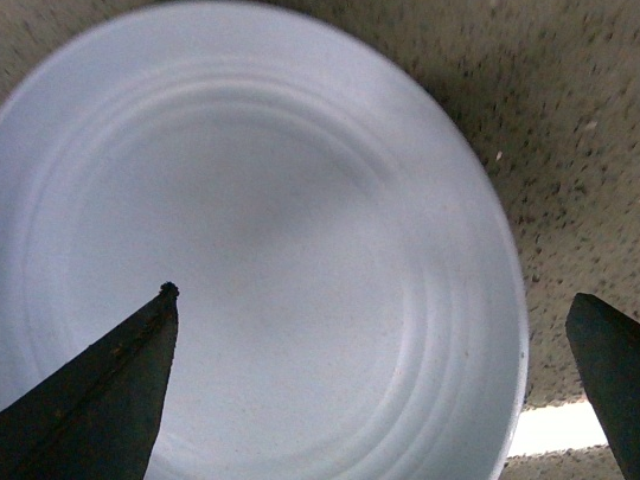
In the left-right direction, the light blue plate located at [235, 232] is displaced from the claw by 4.4cm left.
In the pointing direction, the distance still to close between the jaws and the light blue plate located at [235, 232] is 7.4cm.
